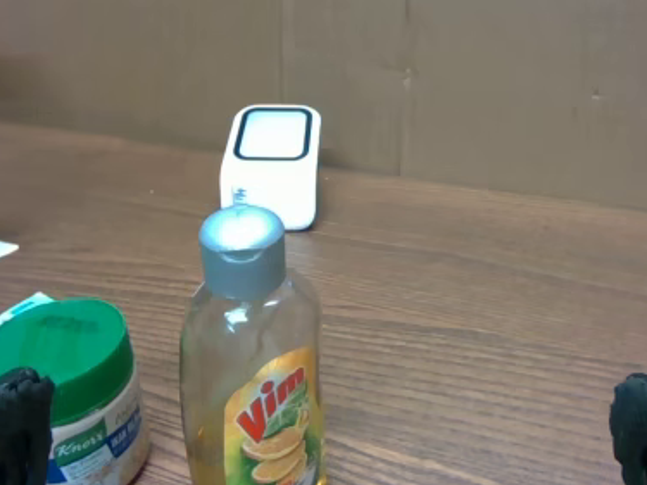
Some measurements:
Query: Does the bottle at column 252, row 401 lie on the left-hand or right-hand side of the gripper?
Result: My answer: left.
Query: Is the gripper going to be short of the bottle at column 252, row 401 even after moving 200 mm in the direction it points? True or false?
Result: false
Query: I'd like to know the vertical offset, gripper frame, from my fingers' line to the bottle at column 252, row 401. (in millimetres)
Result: Moving 88 mm down aligns it.
